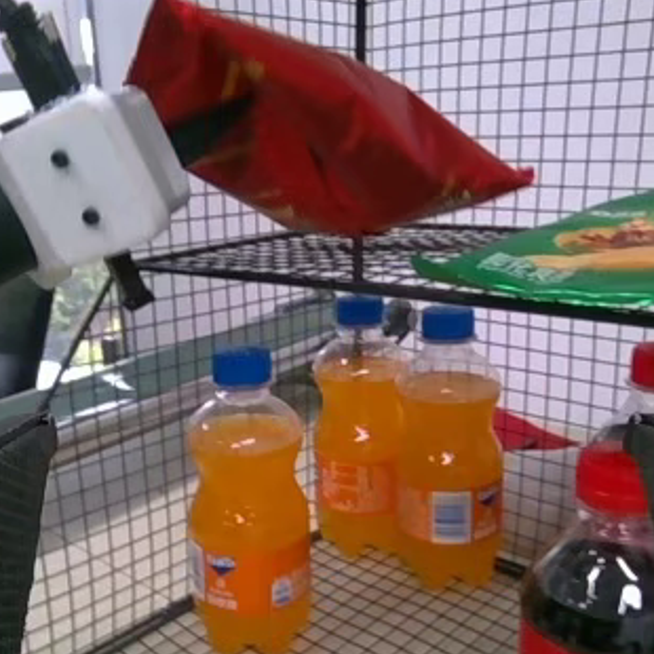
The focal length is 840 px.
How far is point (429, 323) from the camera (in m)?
0.444
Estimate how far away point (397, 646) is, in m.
0.430
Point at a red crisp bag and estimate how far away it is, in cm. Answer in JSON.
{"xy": [336, 150], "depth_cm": 31.4}
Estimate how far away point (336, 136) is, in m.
0.309
